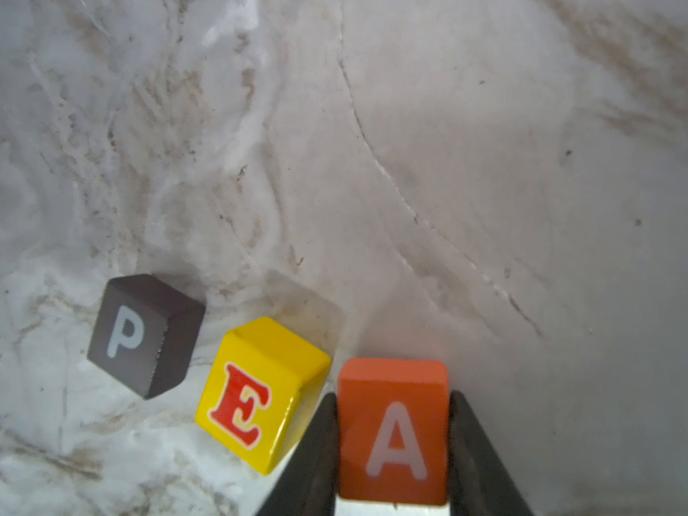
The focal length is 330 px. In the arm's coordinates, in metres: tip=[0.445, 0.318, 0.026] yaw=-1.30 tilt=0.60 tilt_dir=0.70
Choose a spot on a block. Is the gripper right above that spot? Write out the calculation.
Block: at (394, 435)
Where the gripper would land: (395, 409)
Error right in the picture ≈ 0.003 m
Error up in the picture ≈ -0.002 m
Picture right, in the arm's axes = (cos(yaw), sin(yaw)) = (cos(-1.30), sin(-1.30)) = (0.267, -0.964)
Picture up, in the arm's axes = (-sin(yaw), cos(yaw)) = (0.964, 0.267)
Move = error right × picture right + error up × picture up = 0.003 × (0.267, -0.964) + (-0.002) × (0.964, 0.267) = (-0.001, -0.003) m
Goal = tip + move = (0.445, 0.318) + (-0.001, -0.003) = (0.444, 0.315) m
Length of the move = √((-0.001)² + (-0.003)²) = 0.003 m
Lined up (within 0.02 m)? 0.003 < 0.02, so yes
